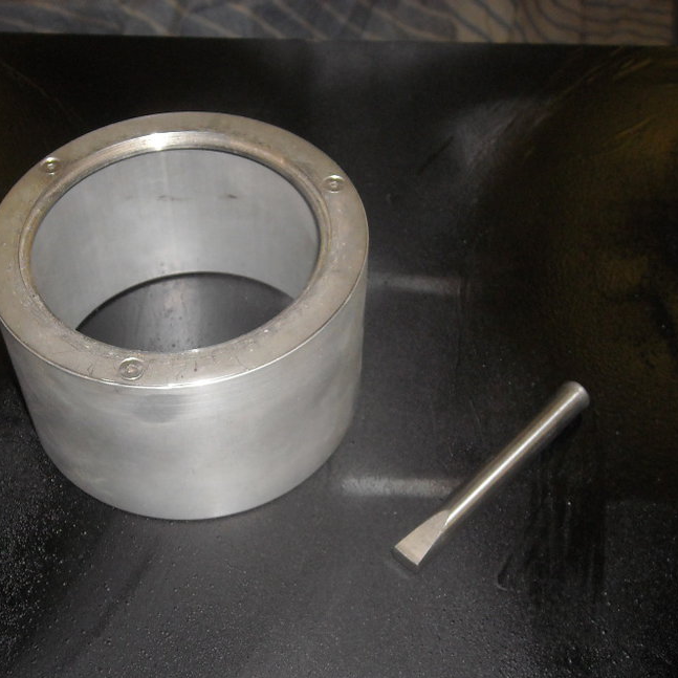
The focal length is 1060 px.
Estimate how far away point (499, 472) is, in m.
0.352
